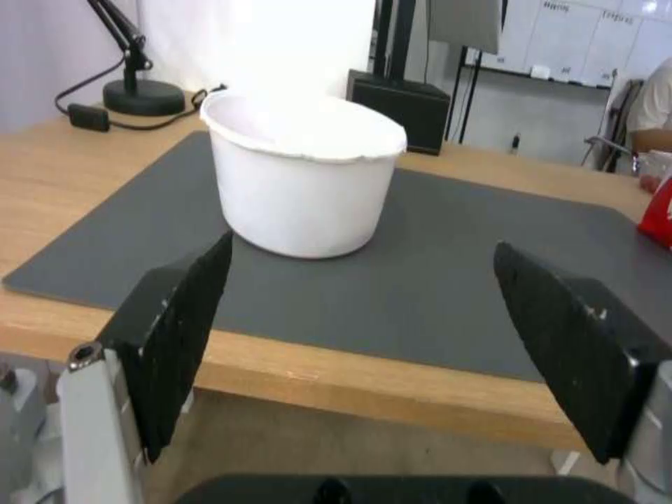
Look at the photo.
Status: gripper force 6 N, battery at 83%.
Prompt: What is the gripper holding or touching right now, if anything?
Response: Nothing

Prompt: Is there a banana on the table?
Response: No, there isn't.

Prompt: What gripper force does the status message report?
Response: 6 N

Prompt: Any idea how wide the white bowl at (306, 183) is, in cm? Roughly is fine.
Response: 19 centimetres

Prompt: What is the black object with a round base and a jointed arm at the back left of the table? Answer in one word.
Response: Lamp

